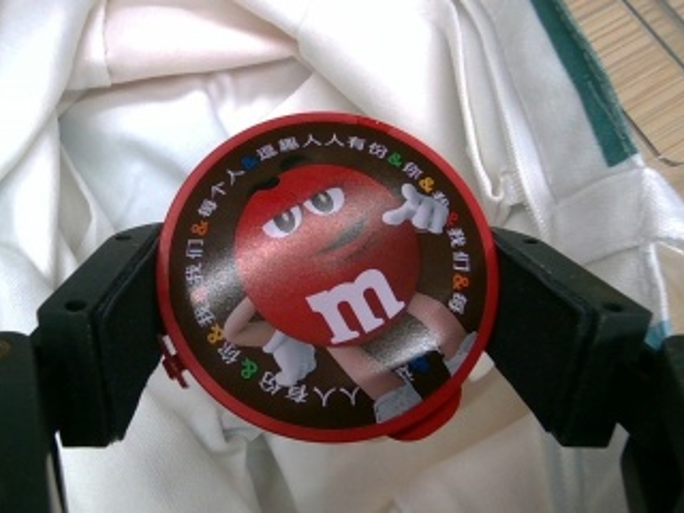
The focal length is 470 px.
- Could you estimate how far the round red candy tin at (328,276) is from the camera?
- Around 89 mm
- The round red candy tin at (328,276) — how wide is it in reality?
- Around 66 mm
